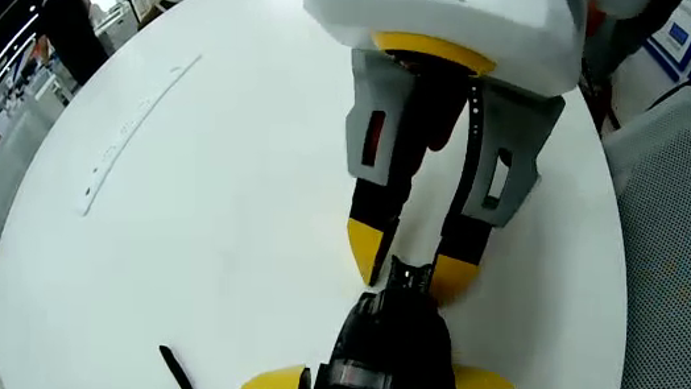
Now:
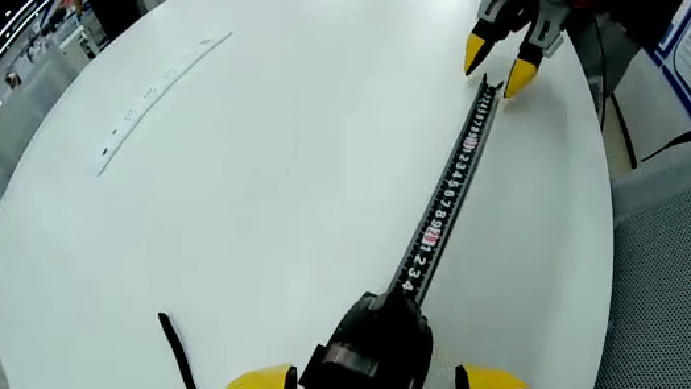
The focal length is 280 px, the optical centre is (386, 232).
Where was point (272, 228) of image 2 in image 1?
[262, 242]
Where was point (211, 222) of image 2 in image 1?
[200, 245]
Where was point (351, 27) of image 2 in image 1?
[318, 32]
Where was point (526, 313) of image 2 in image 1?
[540, 291]
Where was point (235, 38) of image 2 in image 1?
[204, 61]
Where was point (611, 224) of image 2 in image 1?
[610, 189]
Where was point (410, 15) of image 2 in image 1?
hidden
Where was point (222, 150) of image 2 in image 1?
[202, 172]
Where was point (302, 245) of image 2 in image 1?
[295, 255]
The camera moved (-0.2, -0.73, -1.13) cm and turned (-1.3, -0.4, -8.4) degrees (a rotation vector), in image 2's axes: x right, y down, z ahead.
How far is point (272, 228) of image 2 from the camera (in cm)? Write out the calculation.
In image 1: (262, 242)
Lens distortion: too large to triangulate
Depth by eye ≈ 20.2 cm
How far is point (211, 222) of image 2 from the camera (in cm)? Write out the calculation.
In image 1: (200, 245)
Lens distortion: too large to triangulate
Depth by eye ≈ 19.9 cm
